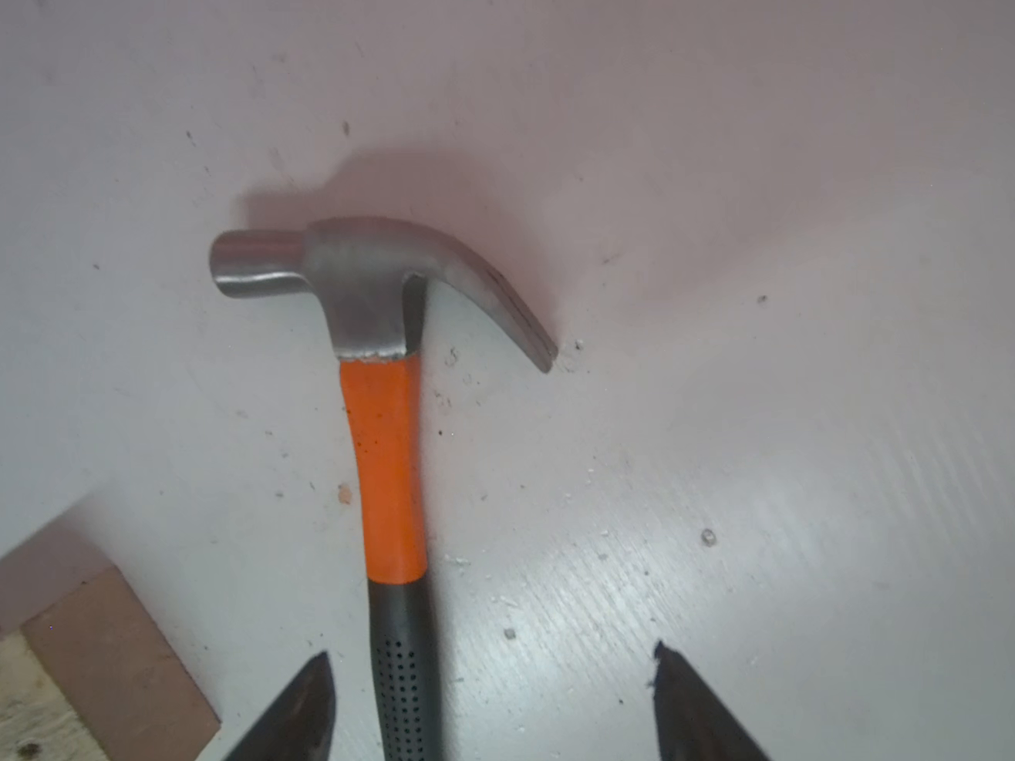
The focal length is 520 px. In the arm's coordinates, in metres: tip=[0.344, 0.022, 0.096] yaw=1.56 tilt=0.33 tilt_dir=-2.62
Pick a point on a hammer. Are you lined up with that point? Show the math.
Hammer: at (386, 470)
Where the gripper would land: (546, 499)
Gap right in the picture: about -0.053 m
Gap up in the picture: about 0.010 m
Picture right, in the arm's axes = (cos(yaw), sin(yaw)) = (cos(1.56), sin(1.56)) = (0.011, 1.000)
Picture up, in the arm's axes = (-sin(yaw), cos(yaw)) = (-1.000, 0.011)
Move = gap right * picture right + gap up * picture up = -0.053 * (0.011, 1.000) + 0.010 * (-1.000, 0.011) = (-0.011, -0.053) m
Goal = tip + move = (0.344, 0.022) + (-0.011, -0.053) = (0.333, -0.031) m
Length of the move = sqrt((-0.011)^2 + (-0.053)^2) = 0.054 m
Lined up (within 0.02 m)? 0.054 >= 0.02, so no
